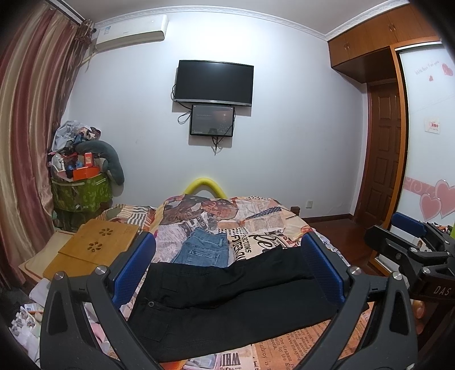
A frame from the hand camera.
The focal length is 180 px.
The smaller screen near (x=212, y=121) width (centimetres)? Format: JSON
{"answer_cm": 40.0}
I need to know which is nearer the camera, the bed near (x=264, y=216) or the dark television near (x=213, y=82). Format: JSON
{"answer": "bed"}
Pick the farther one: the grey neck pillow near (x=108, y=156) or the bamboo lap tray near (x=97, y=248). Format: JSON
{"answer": "grey neck pillow"}
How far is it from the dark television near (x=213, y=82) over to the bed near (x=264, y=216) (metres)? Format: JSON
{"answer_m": 1.243}
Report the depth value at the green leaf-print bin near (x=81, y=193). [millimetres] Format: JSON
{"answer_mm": 1095}
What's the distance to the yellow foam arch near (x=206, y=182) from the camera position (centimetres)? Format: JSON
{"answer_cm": 168.2}
